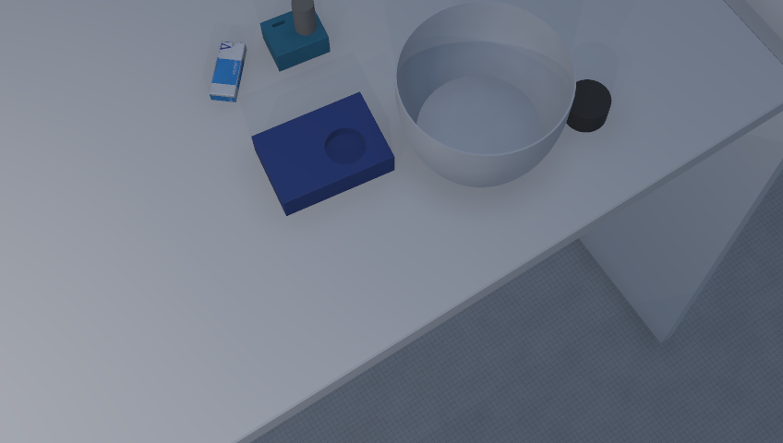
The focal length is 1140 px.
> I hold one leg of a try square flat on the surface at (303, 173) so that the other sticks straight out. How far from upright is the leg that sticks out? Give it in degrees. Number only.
0
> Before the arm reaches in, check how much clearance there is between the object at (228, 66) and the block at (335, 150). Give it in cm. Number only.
6.3
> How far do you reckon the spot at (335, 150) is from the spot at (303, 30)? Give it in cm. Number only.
14.1
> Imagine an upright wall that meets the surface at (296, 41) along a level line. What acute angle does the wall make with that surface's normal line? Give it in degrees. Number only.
0
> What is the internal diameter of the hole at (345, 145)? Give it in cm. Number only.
4.3
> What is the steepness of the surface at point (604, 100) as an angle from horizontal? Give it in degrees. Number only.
0
